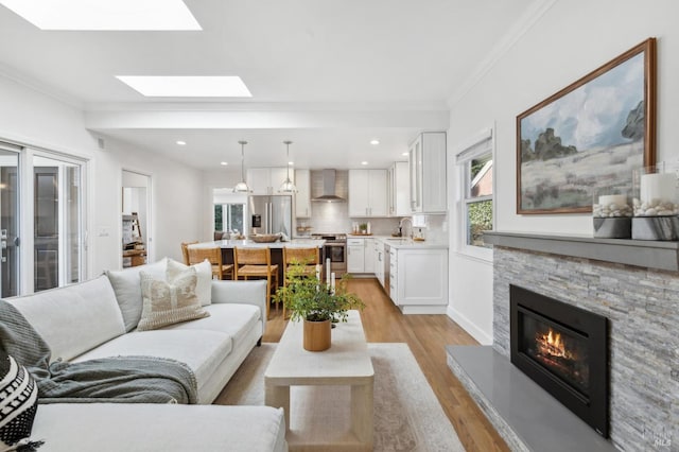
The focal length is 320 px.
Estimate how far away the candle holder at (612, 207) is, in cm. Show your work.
Edge pixels: (612, 183), (612, 238)
Physical size ≈ 24.3 cm
Apparent size = 238 − 183 = 55 px
Distance = focal length × physical size ÷ apparent size = 320 × 24.3 ÷ 55 = 141.4 cm
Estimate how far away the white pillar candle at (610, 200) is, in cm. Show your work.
Edge pixels: (597, 200), (627, 200)
Physical size ≈ 13.0 cm
Apparent size = 627 − 597 = 30 px
Distance = focal length × physical size ÷ apparent size = 320 × 13.0 ÷ 30 = 138.7 cm
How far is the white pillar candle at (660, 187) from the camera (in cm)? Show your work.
Edge pixels: (639, 186), (677, 186)
Physical size ≈ 14.3 cm
Apparent size = 677 − 639 = 38 px
Distance = focal length × physical size ÷ apparent size = 320 × 14.3 ÷ 38 = 120.4 cm
